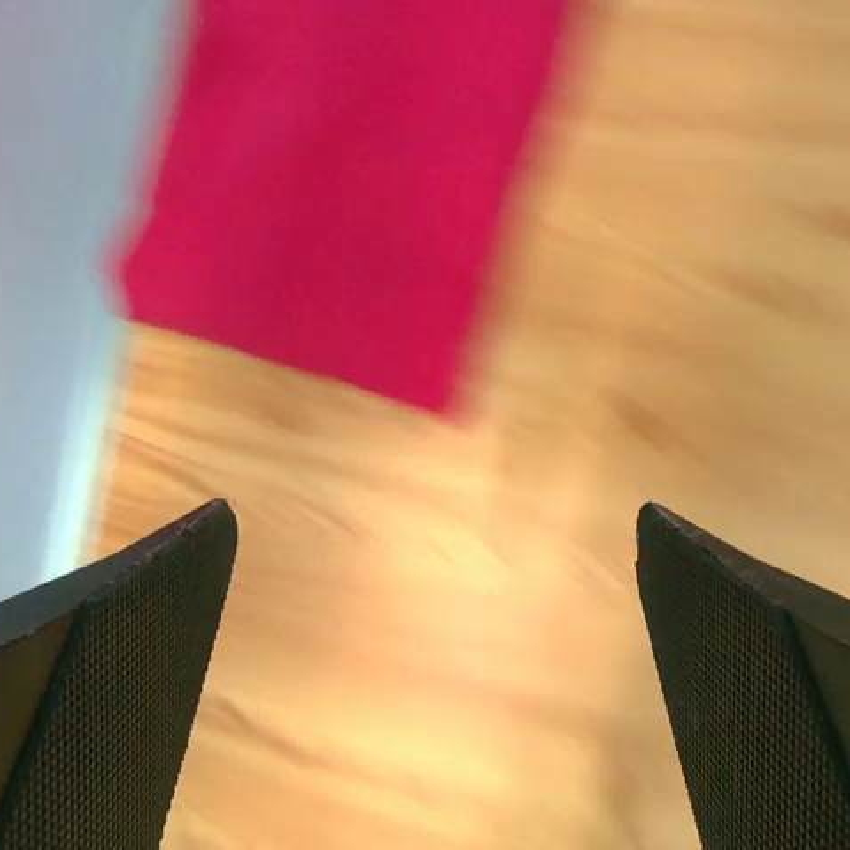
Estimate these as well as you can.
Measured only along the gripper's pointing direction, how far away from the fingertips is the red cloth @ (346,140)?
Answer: 0.277 metres.
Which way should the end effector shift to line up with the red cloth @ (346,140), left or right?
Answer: For the red cloth @ (346,140), it's left.
